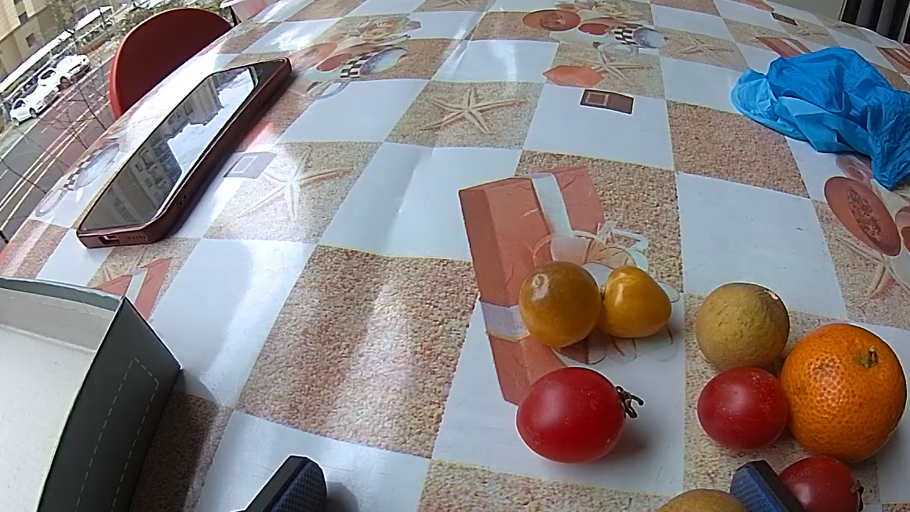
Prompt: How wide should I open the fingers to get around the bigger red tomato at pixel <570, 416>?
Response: 2.3 cm

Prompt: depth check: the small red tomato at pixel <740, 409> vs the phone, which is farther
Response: The phone

